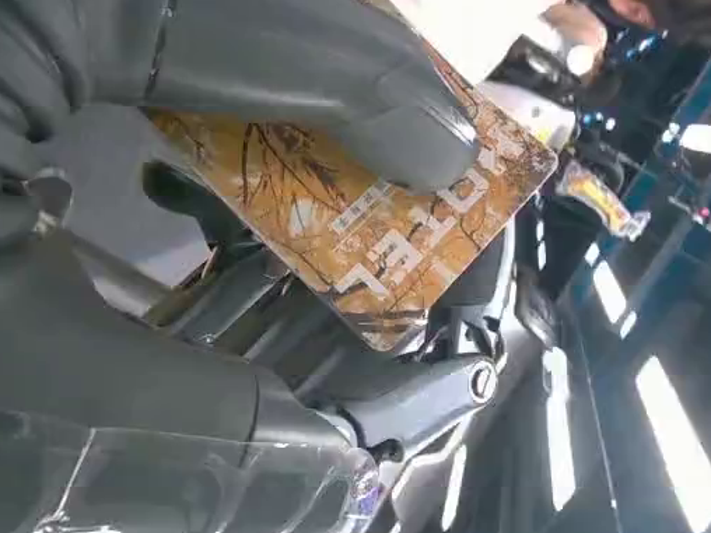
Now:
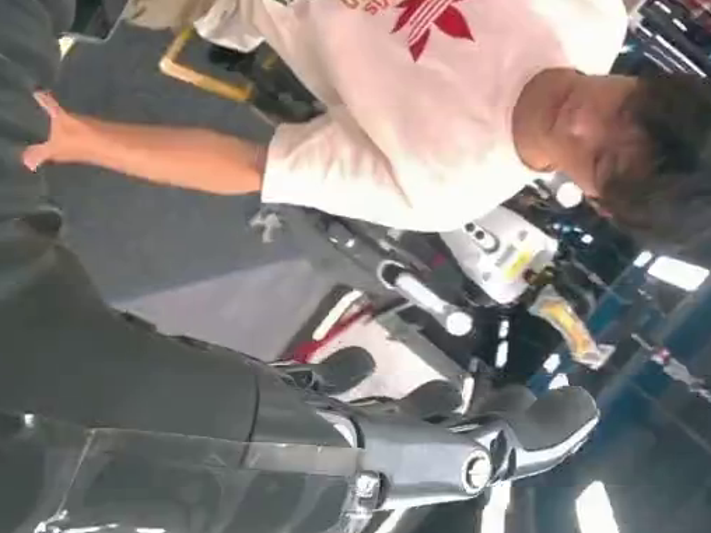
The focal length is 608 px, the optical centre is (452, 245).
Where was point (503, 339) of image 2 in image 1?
[540, 241]
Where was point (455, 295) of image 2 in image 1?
hidden
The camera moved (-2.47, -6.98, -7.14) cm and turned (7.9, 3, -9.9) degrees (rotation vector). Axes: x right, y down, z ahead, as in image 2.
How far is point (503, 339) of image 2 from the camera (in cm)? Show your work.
Match in image 1: (540, 241)
Lens distortion: small
Corrected for the turn = (540, 241) rotated by (-7.9, -3, 9.9) degrees = (501, 337)
Parallax in x = 501 - 503 = -2 px, too small to triangulate
Estimated depth: about 694.5 cm
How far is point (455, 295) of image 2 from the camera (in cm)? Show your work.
Match in image 1: hidden, so can't triangulate
Estimated depth: about 208.4 cm
